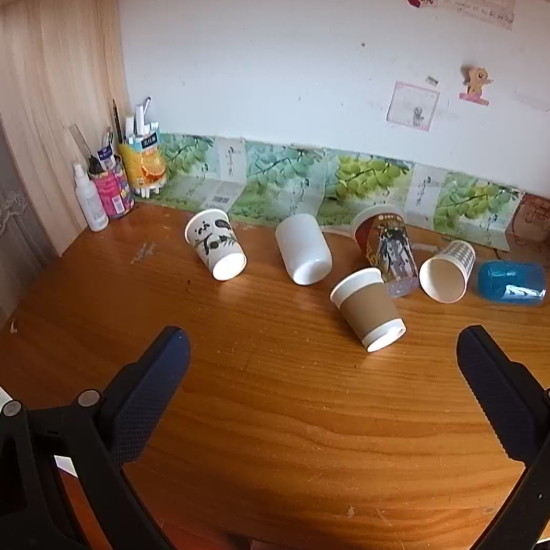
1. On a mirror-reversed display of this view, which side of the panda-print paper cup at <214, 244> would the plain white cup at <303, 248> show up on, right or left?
left
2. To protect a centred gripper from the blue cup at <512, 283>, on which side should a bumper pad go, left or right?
right
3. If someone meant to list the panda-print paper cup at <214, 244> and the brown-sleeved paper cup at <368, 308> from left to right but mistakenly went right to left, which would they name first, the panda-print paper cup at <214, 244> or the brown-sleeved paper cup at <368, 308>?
the brown-sleeved paper cup
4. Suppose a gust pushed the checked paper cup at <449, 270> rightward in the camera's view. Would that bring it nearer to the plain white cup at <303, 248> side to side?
no
